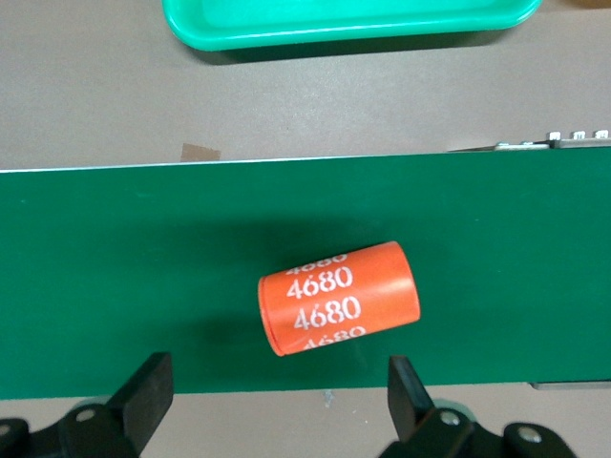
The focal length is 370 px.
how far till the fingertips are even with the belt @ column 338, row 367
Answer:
0.065m
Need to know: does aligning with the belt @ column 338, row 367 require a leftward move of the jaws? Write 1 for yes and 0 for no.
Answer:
0
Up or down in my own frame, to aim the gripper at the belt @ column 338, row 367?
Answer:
down
